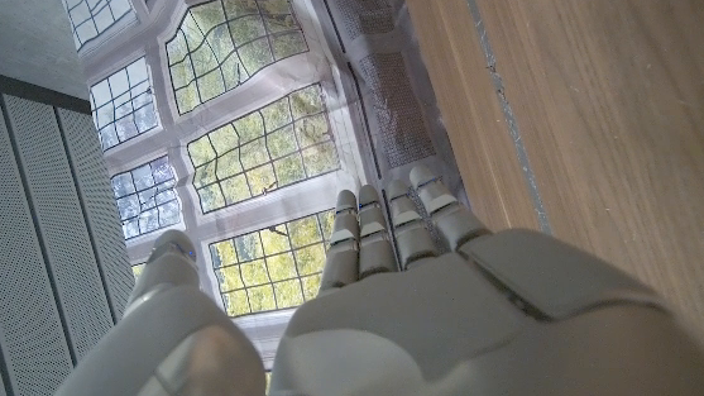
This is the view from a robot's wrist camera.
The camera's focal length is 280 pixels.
Compute the depth of point (x=535, y=209) in camera coordinates. Tell me briefly. Answer: Relative to the camera, point (x=535, y=209) sits at a depth of 0.321 meters.
What is the depth value of point (x=455, y=61)? Tell me briefly. Answer: Point (x=455, y=61) appears at a camera distance of 0.423 meters.
Which of these is closer to the viewer: point (x=660, y=115) or point (x=413, y=14)? Tell me briefly. Answer: In the comparison between point (x=660, y=115) and point (x=413, y=14), the closer to the camera is point (x=660, y=115).
How far off is point (x=576, y=149) from whoever took this picture? Tell me briefly. Answer: The depth of point (x=576, y=149) is 0.229 meters.
